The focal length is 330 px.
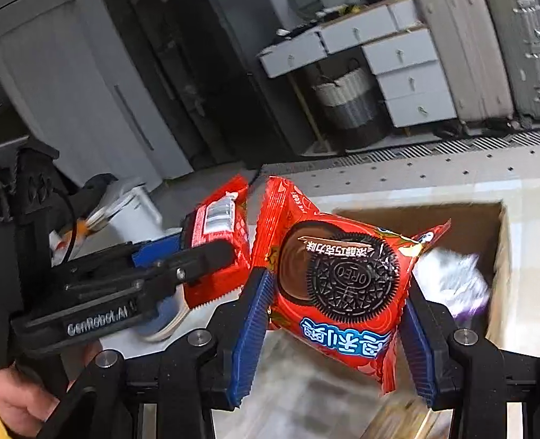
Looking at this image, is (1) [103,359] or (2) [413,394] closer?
(1) [103,359]

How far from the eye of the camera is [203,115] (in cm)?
247.2

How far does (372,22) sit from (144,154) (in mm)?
2787

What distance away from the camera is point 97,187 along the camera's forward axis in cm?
190.9

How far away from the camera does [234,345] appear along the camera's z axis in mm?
83

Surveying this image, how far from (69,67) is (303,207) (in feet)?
12.099

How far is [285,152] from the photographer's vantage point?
210.7 centimetres

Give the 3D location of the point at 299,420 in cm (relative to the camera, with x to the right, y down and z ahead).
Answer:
(2.1, 20.3, 28.3)

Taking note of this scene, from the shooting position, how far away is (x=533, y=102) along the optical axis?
1017 millimetres

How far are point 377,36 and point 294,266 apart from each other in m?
1.564

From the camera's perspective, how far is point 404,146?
1546 mm

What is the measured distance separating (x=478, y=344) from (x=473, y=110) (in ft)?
5.175

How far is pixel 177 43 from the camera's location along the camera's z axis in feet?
6.899

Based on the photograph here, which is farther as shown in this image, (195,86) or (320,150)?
(195,86)

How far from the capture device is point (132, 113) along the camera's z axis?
3007 millimetres

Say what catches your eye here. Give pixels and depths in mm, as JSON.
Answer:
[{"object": "box", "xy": [475, 221], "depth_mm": 272}, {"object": "red Oreo pack", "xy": [343, 280], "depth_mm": 100}]

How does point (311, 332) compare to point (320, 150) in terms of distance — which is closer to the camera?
point (311, 332)

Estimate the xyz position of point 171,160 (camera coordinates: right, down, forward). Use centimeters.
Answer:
(-101.4, -57.0, 316.6)
